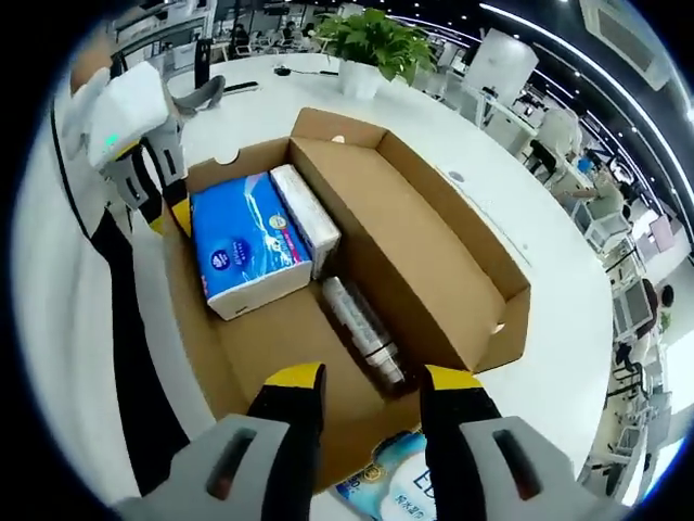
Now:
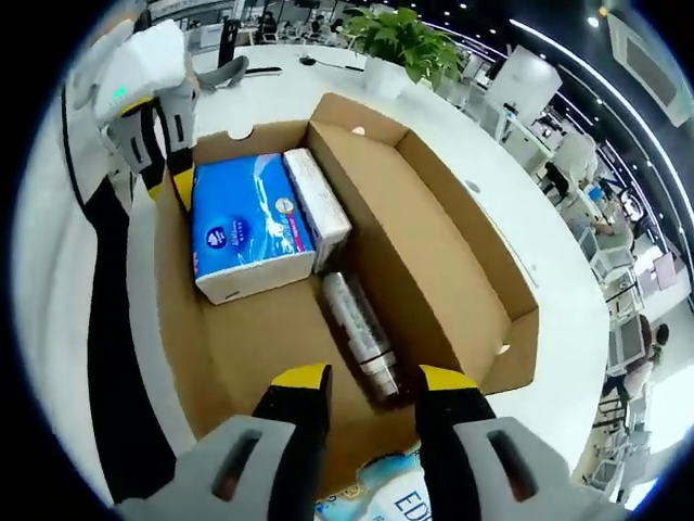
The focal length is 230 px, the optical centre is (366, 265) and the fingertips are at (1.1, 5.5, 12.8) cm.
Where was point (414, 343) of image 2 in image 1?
[412, 333]
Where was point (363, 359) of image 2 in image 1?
[367, 352]
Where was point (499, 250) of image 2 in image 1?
[486, 235]
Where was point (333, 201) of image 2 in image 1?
[321, 212]
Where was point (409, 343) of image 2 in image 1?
[407, 333]
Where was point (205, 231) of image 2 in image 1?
[209, 255]
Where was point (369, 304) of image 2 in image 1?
[366, 302]
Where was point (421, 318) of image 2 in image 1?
[414, 310]
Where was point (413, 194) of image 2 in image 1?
[396, 193]
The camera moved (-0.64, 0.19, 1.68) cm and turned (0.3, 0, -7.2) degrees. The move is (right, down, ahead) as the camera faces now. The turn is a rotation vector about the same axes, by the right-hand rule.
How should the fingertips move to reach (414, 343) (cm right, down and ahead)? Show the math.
Match in image 1: (412, 333)
Lens distortion: too large to triangulate
Depth ~ 15.8 cm
Right of the camera ~ 3.5 cm
Down from the camera ~ 5.7 cm
Offset = (right, down, depth) - fingertips = (3.5, 5.7, 15.8) - (1.1, 5.5, 12.8) = (2.4, 0.2, 3.0) cm
Between the fingers? no
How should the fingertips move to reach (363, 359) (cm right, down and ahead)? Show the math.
Match in image 1: (367, 352)
Lens distortion: small
With the camera's turn undone = (367, 352) rotated by (-0.3, 0, 7.2) degrees = (356, 353)
Disparity in x = 356 - 363 = -7 px, too small to triangulate
Depth ~ 17.2 cm
Right of the camera ~ -0.2 cm
Down from the camera ~ 7.5 cm
Offset = (right, down, depth) - fingertips = (-0.2, 7.5, 17.2) - (1.1, 5.5, 12.8) = (-1.3, 2.0, 4.4) cm
Between the fingers? no
